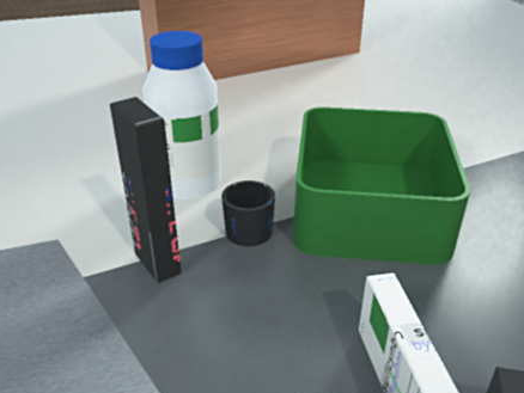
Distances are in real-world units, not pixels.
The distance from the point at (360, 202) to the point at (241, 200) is 8 centimetres.
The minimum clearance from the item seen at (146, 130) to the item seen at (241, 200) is 3 centimetres.
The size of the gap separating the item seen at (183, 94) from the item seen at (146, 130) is 5 centimetres.
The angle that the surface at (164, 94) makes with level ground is 64 deg.
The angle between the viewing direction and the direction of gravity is 56 deg.
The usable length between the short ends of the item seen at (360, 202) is 10 centimetres.
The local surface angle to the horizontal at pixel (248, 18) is 90 deg.
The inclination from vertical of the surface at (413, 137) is 0 deg.
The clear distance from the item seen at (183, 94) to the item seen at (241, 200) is 3 centimetres.
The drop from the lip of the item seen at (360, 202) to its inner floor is 4 centimetres.
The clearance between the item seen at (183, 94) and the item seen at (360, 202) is 5 centimetres.
